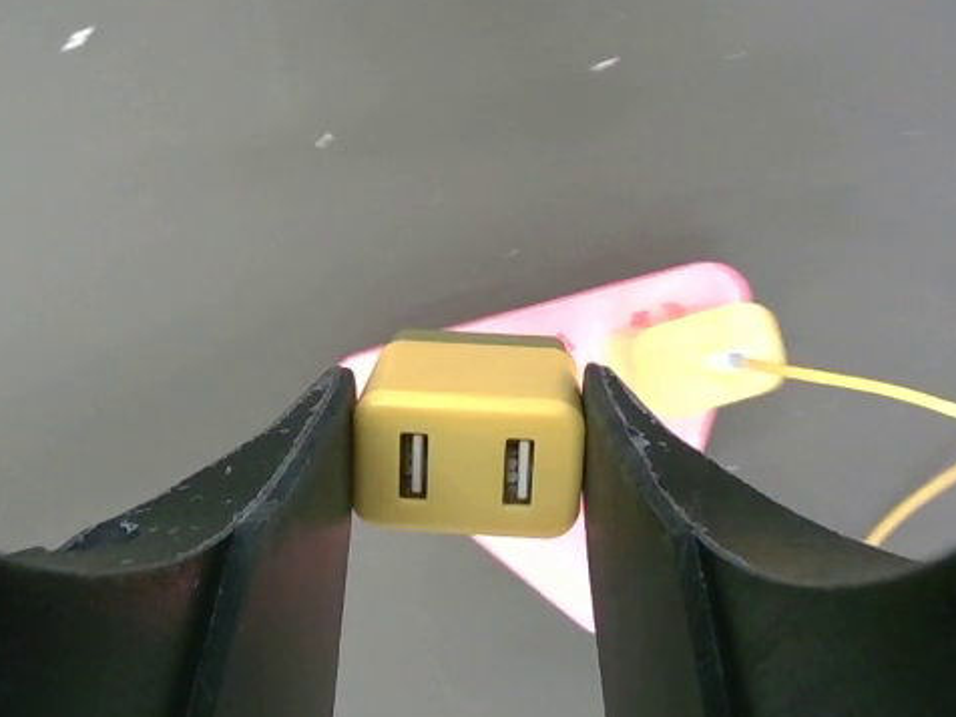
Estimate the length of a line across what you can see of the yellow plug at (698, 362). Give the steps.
Real size ≈ 2.7 cm
Opposite edges: (686, 317), (711, 407)
Size in the image = √((711 − 686)² + (407 − 317)²) = 93 px
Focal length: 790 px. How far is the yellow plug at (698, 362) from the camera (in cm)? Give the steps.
Distance from the camera = focal length × real size ÷ size in the image = 790 × 2.7 ÷ 93 = 22.9 cm
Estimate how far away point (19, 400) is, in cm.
28.0
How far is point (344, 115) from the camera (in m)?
0.282
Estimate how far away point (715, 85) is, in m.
0.297
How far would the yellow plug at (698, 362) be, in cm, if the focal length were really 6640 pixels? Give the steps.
Distance from the camera = focal length × real size ÷ size in the image = 6640 × 2.7 ÷ 93 = 192.8 cm
